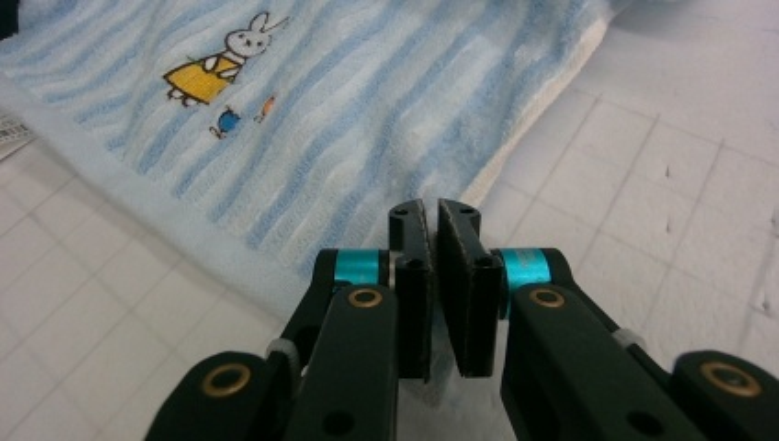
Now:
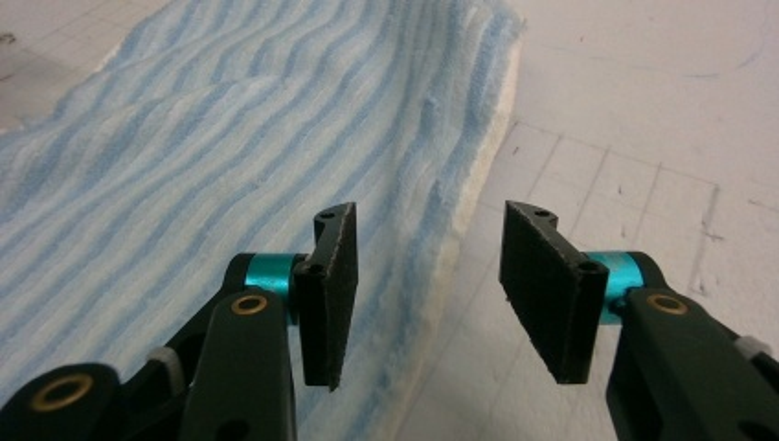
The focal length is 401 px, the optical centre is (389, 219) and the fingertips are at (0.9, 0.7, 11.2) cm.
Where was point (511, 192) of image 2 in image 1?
[533, 166]
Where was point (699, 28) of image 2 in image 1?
out of view
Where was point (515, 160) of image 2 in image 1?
[541, 126]
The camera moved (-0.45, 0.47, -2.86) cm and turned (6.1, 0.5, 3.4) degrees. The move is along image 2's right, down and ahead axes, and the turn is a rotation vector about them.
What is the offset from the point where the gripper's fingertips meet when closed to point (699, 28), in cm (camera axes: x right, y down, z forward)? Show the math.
Same point in image 1: out of view, so can't triangulate
Estimated depth ≈ 20.0 cm
Right of the camera ≈ 15.6 cm
Down from the camera ≈ -9.7 cm
Offset = (right, down, depth) − fingertips = (15.6, -9.7, 20.0) − (0.9, 0.7, 11.2) = (14.7, -10.4, 8.8) cm
Would the fingertips close on that exact spot? no
